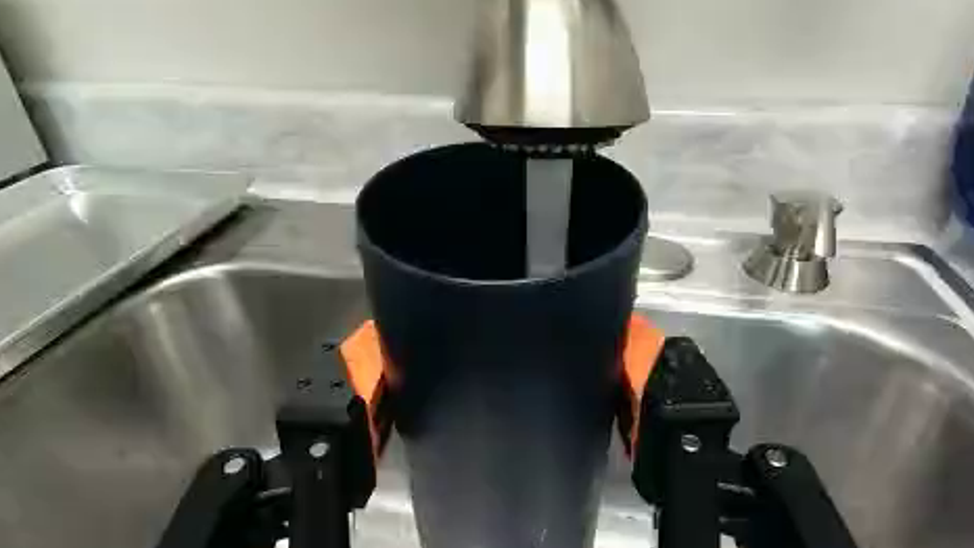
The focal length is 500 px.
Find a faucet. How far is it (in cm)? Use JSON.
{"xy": [789, 262], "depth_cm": 33.2}
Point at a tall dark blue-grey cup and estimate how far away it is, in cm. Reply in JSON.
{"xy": [506, 544], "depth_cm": 12.9}
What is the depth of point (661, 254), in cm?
37.0
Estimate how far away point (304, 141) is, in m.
0.468
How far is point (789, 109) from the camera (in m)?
0.383
